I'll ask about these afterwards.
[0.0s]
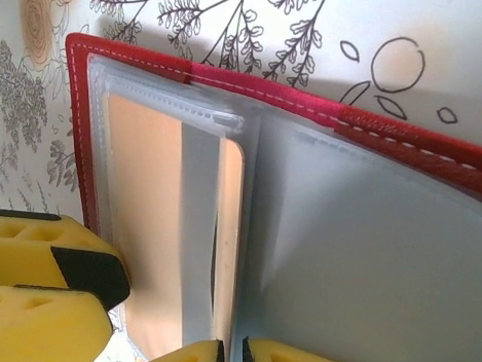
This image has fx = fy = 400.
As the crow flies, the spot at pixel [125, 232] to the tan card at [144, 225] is 17 millimetres.
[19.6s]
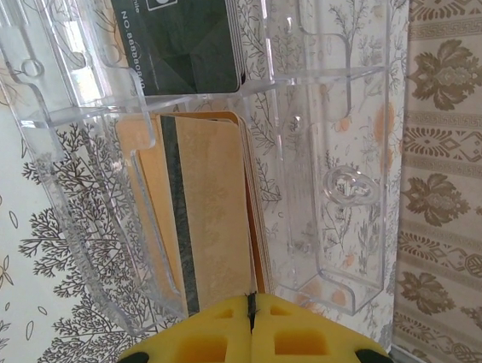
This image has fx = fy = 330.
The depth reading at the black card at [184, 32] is 104 millimetres.
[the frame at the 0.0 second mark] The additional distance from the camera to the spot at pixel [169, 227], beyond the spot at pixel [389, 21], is 34 millimetres.
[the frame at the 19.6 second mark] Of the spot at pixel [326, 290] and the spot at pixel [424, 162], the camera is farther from the spot at pixel [424, 162].
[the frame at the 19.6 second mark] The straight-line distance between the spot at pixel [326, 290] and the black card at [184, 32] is 276 millimetres.
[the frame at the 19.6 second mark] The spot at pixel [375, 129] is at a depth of 309 millimetres.
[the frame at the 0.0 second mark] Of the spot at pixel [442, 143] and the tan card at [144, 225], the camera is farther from the tan card at [144, 225].
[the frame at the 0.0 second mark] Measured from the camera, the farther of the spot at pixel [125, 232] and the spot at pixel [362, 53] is the spot at pixel [125, 232].
